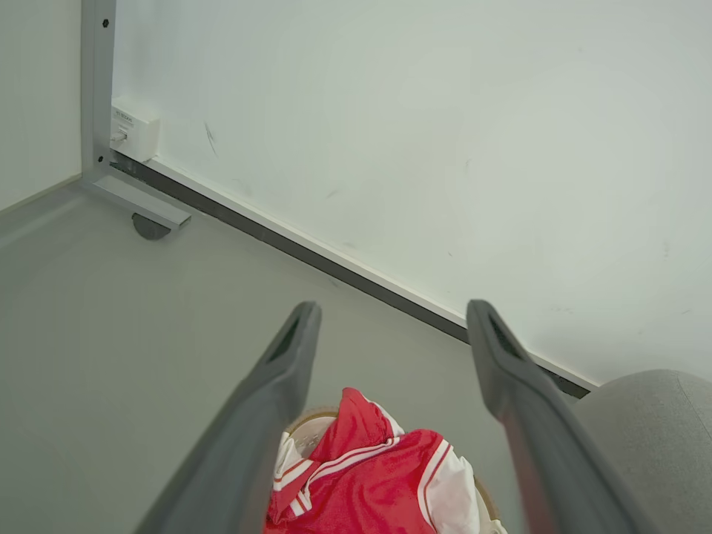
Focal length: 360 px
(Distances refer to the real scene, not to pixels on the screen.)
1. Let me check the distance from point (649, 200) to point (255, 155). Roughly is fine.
753 mm
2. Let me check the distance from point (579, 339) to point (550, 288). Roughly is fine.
174 mm
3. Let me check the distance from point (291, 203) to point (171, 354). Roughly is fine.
377 mm
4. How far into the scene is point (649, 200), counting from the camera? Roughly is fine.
613 mm
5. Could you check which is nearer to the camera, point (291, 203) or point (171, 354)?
point (171, 354)
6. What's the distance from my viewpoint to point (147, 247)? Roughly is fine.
714 mm
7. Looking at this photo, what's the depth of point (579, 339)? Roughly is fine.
809 mm
